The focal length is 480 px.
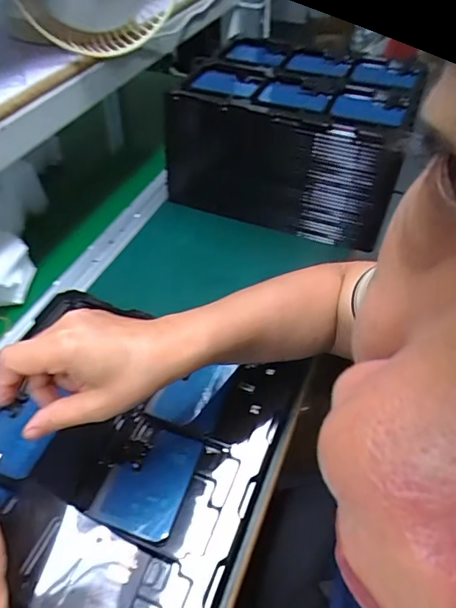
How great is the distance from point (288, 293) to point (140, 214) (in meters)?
0.381

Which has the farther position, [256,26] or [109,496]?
[256,26]

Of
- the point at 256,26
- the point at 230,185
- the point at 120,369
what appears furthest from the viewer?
the point at 256,26

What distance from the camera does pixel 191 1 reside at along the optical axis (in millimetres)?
728

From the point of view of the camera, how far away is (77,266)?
645mm

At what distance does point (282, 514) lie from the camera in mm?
505

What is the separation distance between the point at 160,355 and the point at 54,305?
241 millimetres

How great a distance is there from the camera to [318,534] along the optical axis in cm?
50.0

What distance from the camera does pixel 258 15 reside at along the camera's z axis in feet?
3.080

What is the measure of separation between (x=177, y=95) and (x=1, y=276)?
321mm

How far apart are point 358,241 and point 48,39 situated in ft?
1.505

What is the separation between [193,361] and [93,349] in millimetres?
74

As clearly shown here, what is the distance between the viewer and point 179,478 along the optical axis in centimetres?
41.3

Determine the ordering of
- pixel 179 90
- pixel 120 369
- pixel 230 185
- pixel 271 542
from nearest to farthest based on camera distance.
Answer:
pixel 120 369 < pixel 271 542 < pixel 179 90 < pixel 230 185

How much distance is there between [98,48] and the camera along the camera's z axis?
56.3cm

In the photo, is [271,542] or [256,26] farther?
[256,26]

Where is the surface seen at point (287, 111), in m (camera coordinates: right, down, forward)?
(0.075, -0.245, 0.612)

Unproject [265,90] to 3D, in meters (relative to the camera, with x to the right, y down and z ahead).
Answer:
(0.052, -0.295, 0.667)

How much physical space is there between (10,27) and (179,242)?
0.330 meters

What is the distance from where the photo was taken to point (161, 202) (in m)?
0.759

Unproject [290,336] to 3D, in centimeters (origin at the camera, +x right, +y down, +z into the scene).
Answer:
(5.5, 2.9, 42.3)

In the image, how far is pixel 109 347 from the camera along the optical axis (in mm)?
329

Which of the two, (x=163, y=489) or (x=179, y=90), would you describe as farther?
(x=179, y=90)
